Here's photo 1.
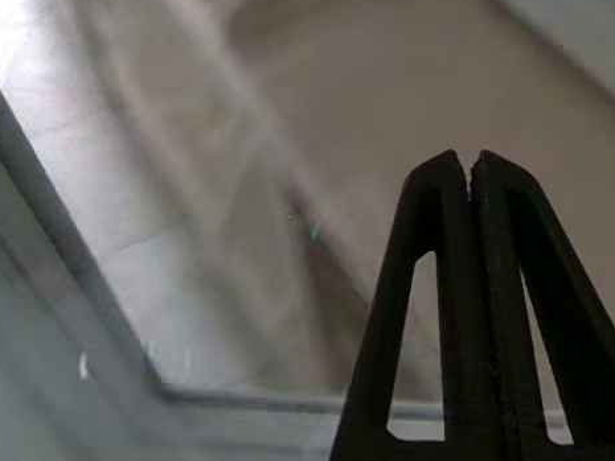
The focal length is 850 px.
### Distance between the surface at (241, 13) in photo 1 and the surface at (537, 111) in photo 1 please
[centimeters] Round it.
17

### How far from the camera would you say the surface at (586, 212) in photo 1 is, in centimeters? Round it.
40

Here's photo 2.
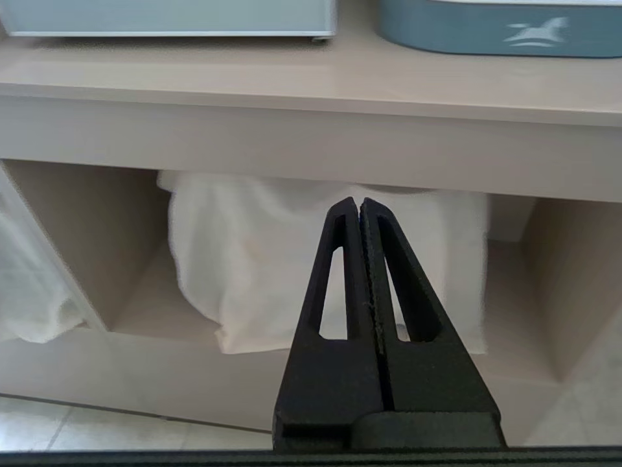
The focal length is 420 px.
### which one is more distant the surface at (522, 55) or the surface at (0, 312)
surface at (0, 312)

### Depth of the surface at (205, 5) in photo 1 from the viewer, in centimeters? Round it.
49

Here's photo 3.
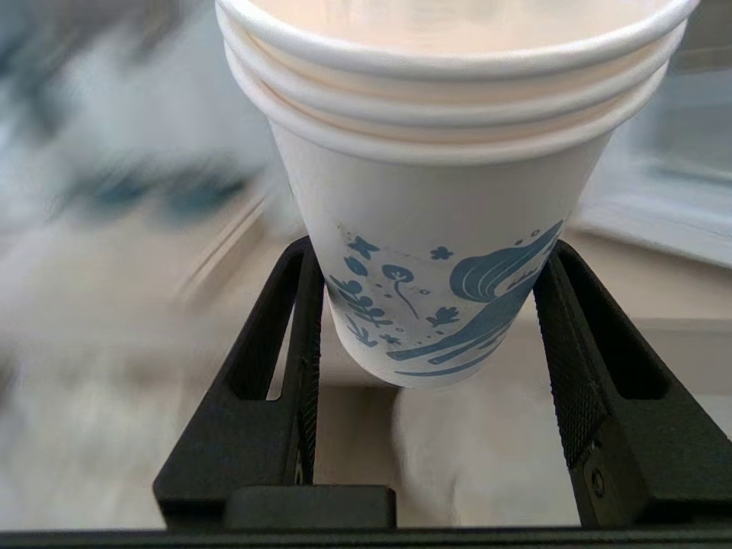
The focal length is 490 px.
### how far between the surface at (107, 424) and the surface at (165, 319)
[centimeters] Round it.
57

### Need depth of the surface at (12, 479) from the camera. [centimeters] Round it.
118

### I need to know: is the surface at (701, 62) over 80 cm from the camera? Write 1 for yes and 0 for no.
0

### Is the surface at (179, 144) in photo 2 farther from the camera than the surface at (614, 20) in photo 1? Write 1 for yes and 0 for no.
1

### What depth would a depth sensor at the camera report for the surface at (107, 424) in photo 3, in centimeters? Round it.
104

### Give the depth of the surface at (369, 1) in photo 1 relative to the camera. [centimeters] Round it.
50

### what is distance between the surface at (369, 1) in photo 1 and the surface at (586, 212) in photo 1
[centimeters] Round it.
19

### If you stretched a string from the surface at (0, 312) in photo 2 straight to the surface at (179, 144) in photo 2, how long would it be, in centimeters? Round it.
62

